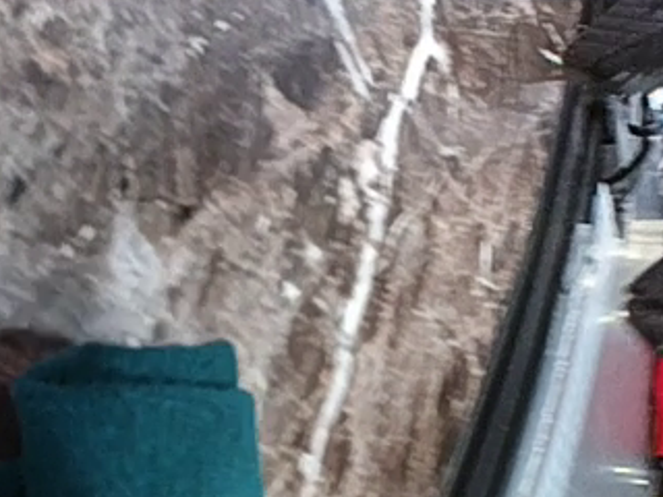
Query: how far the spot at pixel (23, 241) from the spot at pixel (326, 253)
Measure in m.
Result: Measured in 3D, the distance from the spot at pixel (23, 241) to the spot at pixel (326, 253) is 0.078 m.
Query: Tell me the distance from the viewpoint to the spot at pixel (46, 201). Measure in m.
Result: The depth of the spot at pixel (46, 201) is 0.098 m.
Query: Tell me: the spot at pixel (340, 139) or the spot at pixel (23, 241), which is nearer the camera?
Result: Between the spot at pixel (340, 139) and the spot at pixel (23, 241), the one closer to the camera is the spot at pixel (23, 241).
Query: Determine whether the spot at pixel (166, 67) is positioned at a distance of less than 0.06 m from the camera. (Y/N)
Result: N
